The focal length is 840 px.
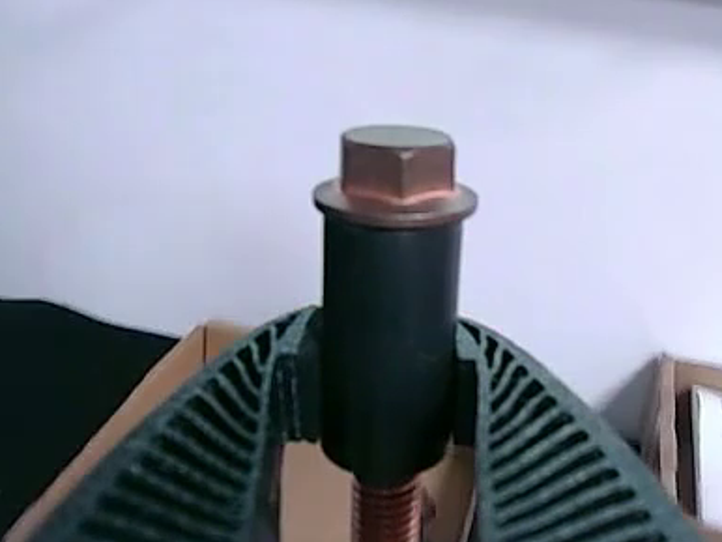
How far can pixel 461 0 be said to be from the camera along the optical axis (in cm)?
35.6

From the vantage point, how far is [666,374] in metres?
0.393

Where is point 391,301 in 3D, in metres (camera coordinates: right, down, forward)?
(0.004, 0.004, 0.112)

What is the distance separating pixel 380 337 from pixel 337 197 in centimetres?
2.0

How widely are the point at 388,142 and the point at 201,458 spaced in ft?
0.147

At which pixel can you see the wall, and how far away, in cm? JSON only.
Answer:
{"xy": [98, 75], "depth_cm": 42.6}

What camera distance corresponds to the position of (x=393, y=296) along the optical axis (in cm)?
11.2

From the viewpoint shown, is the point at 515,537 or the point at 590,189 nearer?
the point at 515,537

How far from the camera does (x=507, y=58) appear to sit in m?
0.363

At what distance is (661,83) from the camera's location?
0.348 m

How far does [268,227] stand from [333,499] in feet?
0.459

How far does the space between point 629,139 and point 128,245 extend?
0.270 m

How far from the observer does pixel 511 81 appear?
36.7 centimetres

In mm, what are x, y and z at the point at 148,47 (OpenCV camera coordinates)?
(-102, -108, 411)

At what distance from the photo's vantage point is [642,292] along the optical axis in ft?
1.306

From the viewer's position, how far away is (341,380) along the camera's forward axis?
0.121 meters

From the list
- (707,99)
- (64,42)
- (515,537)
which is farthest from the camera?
(64,42)
